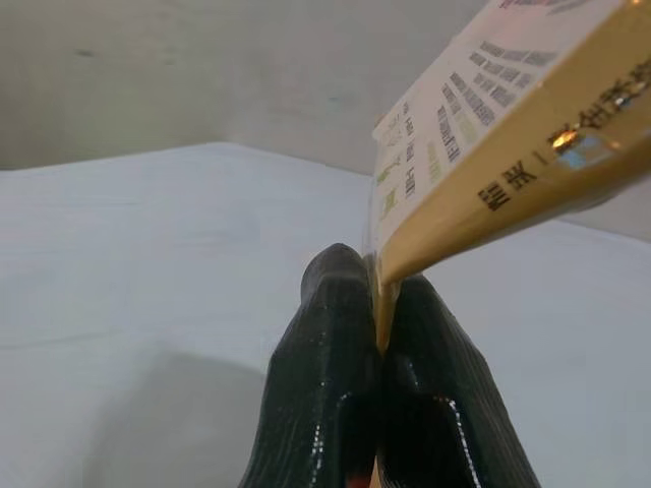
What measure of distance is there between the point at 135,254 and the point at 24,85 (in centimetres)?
91.1

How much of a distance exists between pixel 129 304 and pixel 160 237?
0.380 feet

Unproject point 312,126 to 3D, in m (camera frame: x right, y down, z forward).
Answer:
(-0.026, -0.226, 0.830)

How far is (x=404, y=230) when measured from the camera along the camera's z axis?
6.6 cm

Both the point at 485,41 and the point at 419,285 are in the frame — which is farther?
the point at 485,41

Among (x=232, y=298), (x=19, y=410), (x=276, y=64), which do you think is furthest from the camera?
(x=276, y=64)

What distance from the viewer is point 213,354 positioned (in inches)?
9.23

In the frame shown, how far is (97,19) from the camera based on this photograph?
2.797 ft

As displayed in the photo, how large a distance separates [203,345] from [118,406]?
5.5 cm

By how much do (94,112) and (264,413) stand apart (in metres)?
1.053

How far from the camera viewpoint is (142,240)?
364 millimetres

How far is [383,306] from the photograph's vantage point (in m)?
0.066

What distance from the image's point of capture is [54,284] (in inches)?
11.15

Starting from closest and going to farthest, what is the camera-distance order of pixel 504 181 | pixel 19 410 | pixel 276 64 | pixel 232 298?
pixel 504 181 → pixel 19 410 → pixel 232 298 → pixel 276 64

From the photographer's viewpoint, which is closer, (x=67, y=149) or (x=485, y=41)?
(x=485, y=41)

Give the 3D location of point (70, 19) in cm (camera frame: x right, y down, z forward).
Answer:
(-53.8, -46.2, 86.9)

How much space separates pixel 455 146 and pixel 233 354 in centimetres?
19.8

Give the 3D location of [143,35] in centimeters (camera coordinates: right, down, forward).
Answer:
(-37.1, -41.6, 83.9)

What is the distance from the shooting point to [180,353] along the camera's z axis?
233 mm

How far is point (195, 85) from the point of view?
846 mm

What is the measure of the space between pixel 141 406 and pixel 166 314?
0.074m

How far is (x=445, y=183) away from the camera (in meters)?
0.065

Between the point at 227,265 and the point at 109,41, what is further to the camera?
the point at 109,41
